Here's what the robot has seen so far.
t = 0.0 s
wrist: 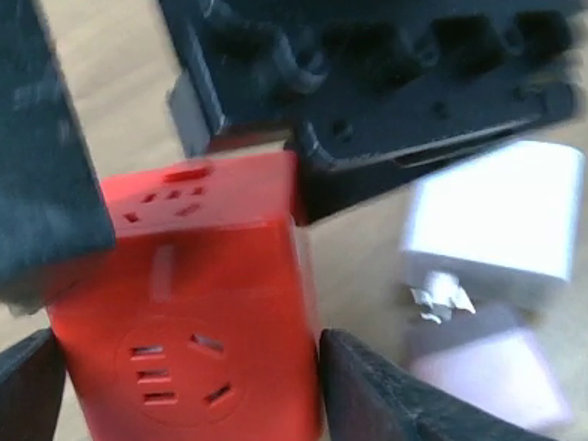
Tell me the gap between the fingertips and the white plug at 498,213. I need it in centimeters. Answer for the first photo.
12.8

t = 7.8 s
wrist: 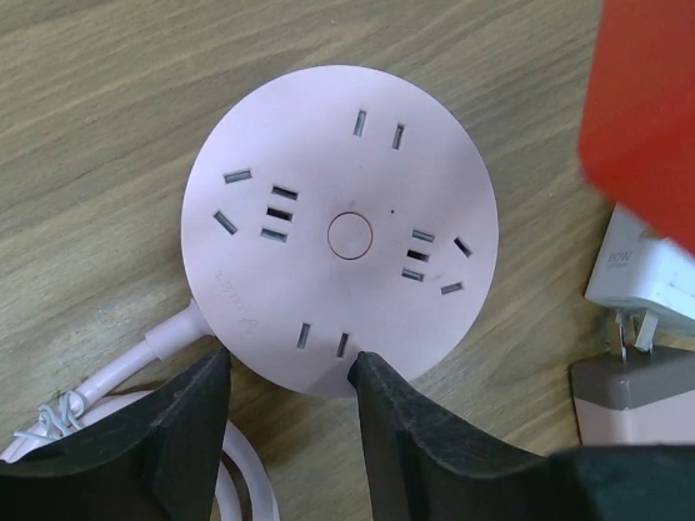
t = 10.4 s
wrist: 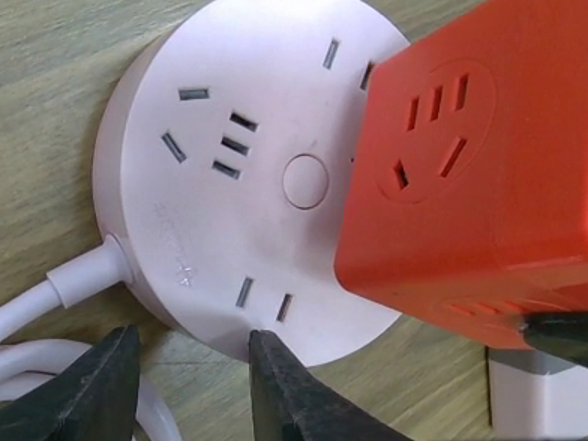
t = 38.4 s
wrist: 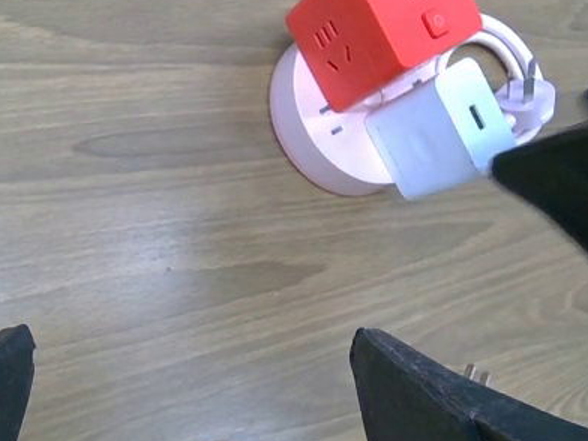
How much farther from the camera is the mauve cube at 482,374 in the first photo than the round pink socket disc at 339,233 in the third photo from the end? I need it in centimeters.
4.5

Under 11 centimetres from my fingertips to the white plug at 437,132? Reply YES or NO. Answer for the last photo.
NO

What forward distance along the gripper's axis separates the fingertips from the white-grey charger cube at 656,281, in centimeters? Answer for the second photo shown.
3.2

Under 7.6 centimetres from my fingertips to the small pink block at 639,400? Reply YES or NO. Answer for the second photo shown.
NO

